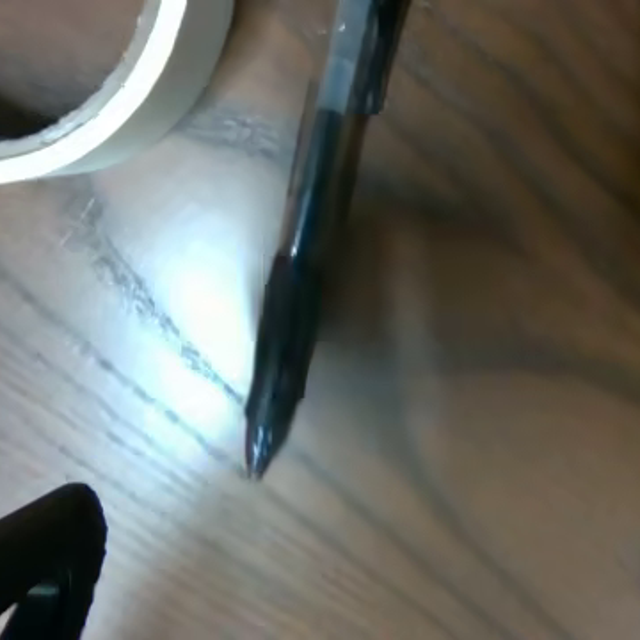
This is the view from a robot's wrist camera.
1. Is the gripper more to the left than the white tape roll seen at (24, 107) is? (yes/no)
No
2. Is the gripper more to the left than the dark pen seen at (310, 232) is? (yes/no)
No
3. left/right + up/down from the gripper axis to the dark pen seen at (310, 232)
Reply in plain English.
In gripper coordinates, pointing the fingers straight at the dark pen seen at (310, 232) calls for a shift of 1.4 centimetres left and 3.5 centimetres up.
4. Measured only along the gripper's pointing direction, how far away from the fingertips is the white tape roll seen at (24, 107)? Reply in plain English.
Counting only the direction the gripper points, the white tape roll seen at (24, 107) is ahead of the jaw tips by 6.0 centimetres.
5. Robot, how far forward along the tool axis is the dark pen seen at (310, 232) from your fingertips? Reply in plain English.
Moving straight along its axis, the tool tip reaches the level of the dark pen seen at (310, 232) after 5.3 centimetres.
